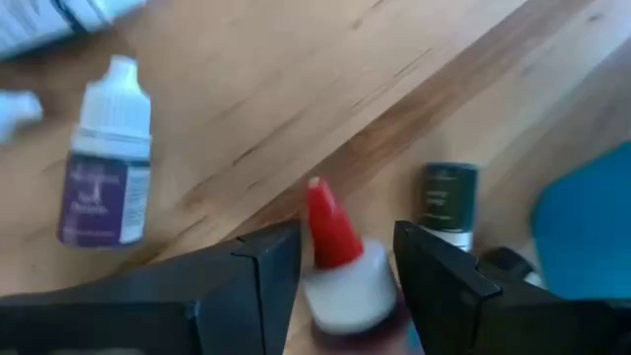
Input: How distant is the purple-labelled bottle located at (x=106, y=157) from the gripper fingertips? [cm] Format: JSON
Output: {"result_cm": 7.5}
